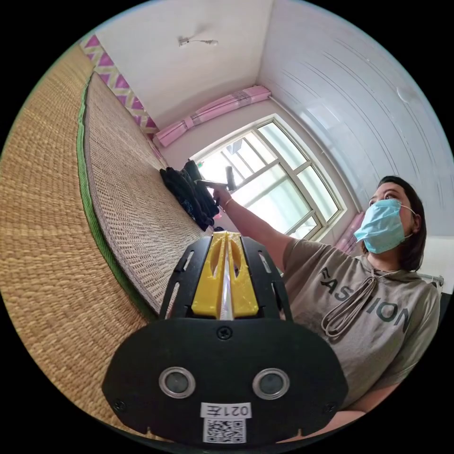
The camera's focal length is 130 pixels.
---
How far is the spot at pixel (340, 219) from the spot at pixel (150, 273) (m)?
2.82

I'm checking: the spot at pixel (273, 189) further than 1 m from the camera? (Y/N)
Y

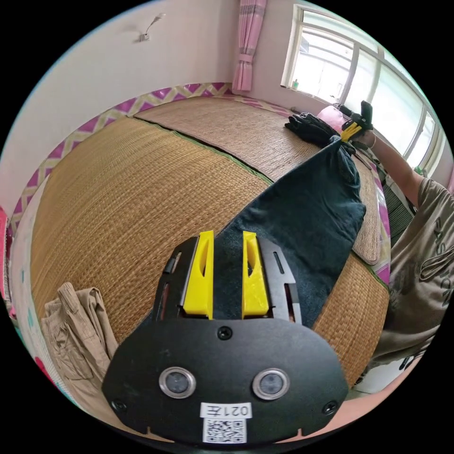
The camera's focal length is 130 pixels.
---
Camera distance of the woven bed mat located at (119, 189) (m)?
0.29

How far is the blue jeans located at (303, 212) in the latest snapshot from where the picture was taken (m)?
0.28

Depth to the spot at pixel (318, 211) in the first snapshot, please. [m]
2.07

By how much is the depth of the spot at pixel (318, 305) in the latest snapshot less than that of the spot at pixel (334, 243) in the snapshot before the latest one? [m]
1.79

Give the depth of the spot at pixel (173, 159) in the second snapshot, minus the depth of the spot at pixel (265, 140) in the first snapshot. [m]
-1.61

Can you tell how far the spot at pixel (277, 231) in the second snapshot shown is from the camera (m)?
0.24

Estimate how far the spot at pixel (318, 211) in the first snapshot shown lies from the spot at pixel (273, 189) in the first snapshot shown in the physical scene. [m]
0.93

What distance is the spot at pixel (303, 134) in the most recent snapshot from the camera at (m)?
0.57

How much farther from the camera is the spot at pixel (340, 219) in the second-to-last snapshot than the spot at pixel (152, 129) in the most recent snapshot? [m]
1.44

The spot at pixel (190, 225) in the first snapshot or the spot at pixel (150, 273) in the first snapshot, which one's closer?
spot at pixel (150, 273) in the first snapshot

